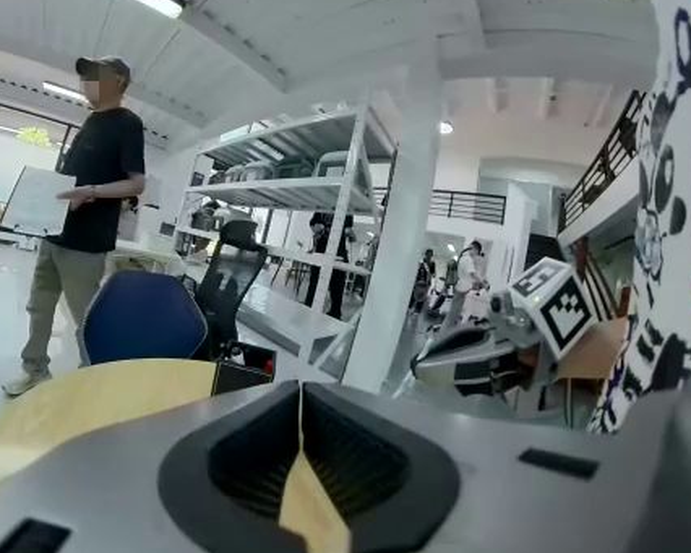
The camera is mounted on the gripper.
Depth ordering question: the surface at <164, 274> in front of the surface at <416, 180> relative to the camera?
yes
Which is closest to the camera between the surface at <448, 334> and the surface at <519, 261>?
the surface at <448, 334>
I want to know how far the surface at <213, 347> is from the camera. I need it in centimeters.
Roughly 116.6 cm.
